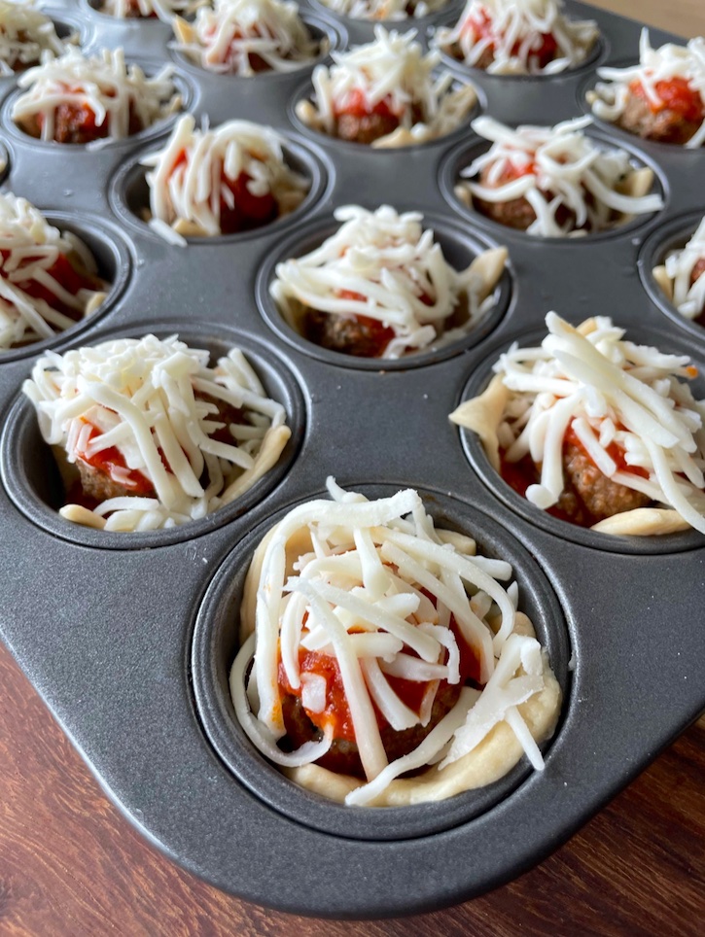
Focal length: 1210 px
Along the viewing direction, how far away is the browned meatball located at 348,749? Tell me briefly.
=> Roughly 152 millimeters from the viewpoint.
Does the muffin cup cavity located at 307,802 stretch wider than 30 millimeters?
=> yes
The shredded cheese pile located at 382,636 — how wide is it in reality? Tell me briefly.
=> Close to 43 millimeters.
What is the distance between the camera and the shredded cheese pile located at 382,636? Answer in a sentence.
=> I'd estimate 149 millimeters.
